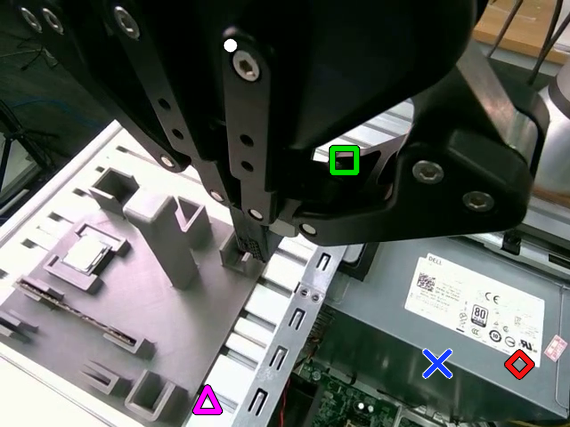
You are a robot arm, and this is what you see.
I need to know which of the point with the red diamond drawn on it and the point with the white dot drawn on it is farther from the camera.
the point with the red diamond drawn on it
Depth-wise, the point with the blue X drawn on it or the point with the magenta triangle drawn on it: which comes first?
the point with the blue X drawn on it
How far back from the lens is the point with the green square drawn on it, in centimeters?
approximately 11.0 centimetres
